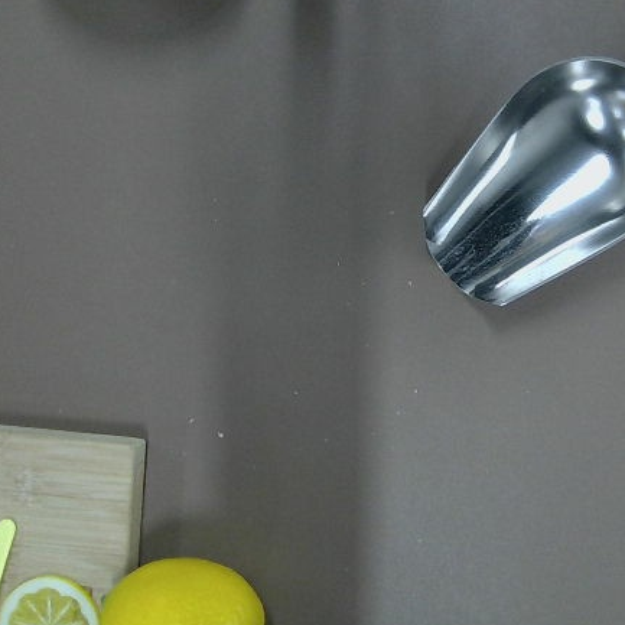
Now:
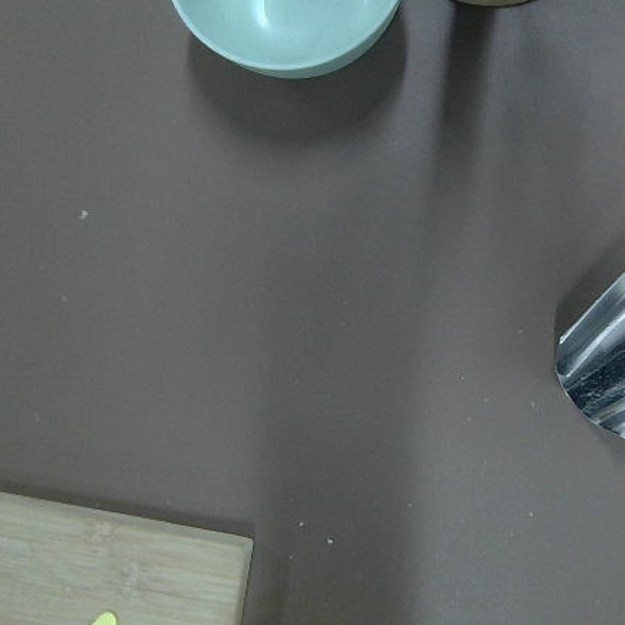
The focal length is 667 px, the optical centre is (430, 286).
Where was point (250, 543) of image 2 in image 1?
[141, 443]
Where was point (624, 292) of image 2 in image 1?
[484, 156]
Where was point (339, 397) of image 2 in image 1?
[218, 293]
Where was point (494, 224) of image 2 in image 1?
[358, 105]
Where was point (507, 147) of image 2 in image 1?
[365, 26]
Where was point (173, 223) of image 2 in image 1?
[37, 133]
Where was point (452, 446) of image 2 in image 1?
[333, 331]
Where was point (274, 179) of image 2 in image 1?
[133, 80]
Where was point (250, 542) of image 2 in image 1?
[141, 441]
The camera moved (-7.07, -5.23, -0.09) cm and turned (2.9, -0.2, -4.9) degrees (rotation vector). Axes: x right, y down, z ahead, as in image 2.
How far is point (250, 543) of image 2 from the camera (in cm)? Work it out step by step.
In image 1: (141, 443)
Lens distortion: small
With the camera's turn undone = (141, 443) rotated by (-2.9, 0.2, 4.9) degrees = (126, 453)
Parallax in x = 126 − 250 = -124 px
Pixels from centre = 126 − 430 = -304 px
Depth = (focal length × move right − pixels from centre × move ahead) / parallax = (667 × (-7.07) − (-304) × (-0.09)) / (-124) = (-4715.69 − 27.36) / (-124) = -4743.05 / (-124) = 38.3 cm
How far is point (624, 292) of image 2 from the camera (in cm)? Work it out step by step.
In image 1: (484, 156)
Lens distortion: small
With the camera's turn undone = (484, 156) rotated by (-2.9, 0.2, 4.9) degrees = (495, 196)
Parallax in x = 495 − 624 = -129 px
Pixels from centre = 495 − 430 = 65 px
Depth = (focal length × move right − pixels from centre × move ahead) / parallax = (667 × (-7.07) − 65 × (-0.09)) / (-129) = (-4715.69 − (-5.85)) / (-129) = -4709.84 / (-129) = 36.5 cm
